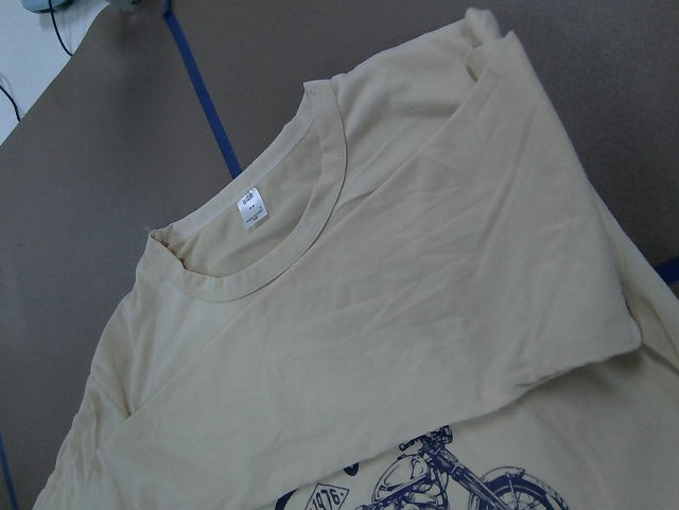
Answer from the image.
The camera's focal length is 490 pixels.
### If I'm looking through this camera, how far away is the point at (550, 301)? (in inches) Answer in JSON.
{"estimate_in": 9.1}

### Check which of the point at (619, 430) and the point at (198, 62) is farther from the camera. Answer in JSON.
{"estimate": "point at (198, 62)"}

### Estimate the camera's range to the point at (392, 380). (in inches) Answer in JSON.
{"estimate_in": 11.2}

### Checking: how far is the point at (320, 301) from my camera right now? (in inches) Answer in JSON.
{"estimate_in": 12.4}

